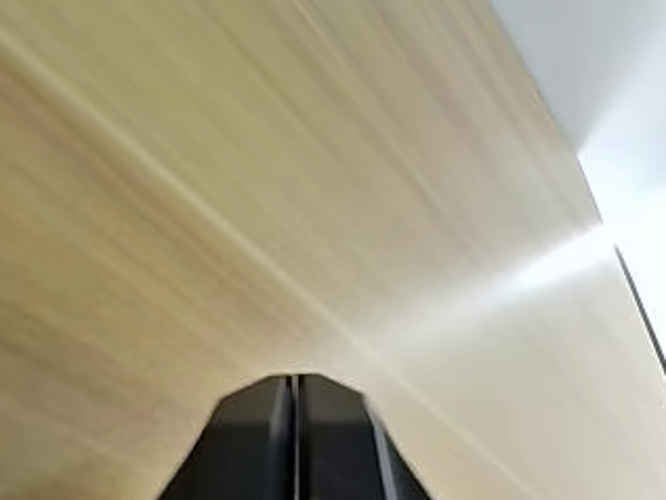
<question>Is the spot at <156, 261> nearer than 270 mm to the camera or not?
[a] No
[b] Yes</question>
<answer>b</answer>
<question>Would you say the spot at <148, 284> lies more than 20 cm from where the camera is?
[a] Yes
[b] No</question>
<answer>b</answer>
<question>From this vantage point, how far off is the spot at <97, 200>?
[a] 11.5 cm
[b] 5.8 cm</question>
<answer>a</answer>
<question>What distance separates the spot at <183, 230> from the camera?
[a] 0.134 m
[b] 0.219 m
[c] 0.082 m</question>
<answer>a</answer>
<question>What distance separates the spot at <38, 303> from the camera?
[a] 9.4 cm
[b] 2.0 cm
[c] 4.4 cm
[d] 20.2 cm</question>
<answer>a</answer>
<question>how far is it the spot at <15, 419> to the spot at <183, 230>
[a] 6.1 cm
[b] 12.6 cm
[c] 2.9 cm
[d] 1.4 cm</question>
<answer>a</answer>
